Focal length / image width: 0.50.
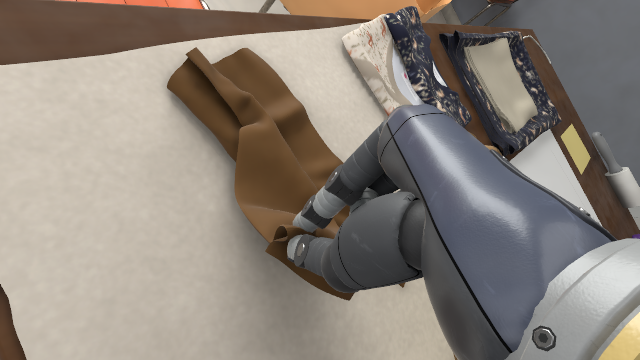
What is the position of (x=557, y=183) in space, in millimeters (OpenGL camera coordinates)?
(493, -7, -680)

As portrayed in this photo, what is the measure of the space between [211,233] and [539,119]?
74.0 centimetres

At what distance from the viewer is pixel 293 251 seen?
7.06 inches

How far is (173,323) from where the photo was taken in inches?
8.10

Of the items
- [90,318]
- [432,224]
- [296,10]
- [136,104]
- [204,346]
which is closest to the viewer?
[432,224]

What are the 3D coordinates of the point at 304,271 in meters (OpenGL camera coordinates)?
(-0.010, -0.057, -0.204)

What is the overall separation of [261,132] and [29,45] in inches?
6.20

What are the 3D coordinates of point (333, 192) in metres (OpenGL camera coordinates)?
(0.007, -0.006, -0.165)

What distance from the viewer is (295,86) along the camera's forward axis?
1.095ft

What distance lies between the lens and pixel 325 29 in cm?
39.4

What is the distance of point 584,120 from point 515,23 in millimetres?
787

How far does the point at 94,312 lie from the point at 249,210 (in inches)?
4.06

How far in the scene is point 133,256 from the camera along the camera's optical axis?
20.5 centimetres

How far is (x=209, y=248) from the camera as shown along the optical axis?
0.233 m

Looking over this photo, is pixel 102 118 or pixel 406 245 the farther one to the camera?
pixel 102 118

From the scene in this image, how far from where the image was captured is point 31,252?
17.8 cm

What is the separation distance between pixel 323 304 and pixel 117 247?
158 millimetres

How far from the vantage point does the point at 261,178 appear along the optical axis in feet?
0.820

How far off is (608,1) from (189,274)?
264.9cm

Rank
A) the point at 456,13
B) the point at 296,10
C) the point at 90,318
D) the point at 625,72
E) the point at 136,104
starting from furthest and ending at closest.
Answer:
1. the point at 456,13
2. the point at 625,72
3. the point at 296,10
4. the point at 136,104
5. the point at 90,318

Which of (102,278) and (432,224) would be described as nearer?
(432,224)

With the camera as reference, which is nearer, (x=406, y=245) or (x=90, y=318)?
(x=406, y=245)

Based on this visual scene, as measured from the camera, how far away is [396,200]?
102 mm
